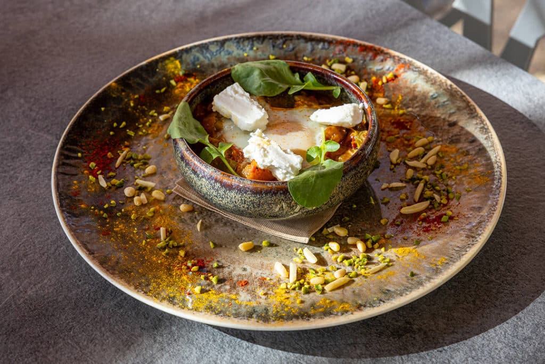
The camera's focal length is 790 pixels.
Let's figure out how wide the small ceramic bowl at (274,190) is. Measure in centimeters. A rough figure will do.
13
From the camera, how far is the crumbled white cheese at (272,156) in centimeters? A rough figure will do.
50
How much is the distance from the crumbled white cheese at (272,156) to the fresh herb garnish at (274,79) in centimeters? A rough figure will do.
8
wondering how long the large ceramic plate at (254,272) is
Measure in centimeters. A rough figure will do.
30
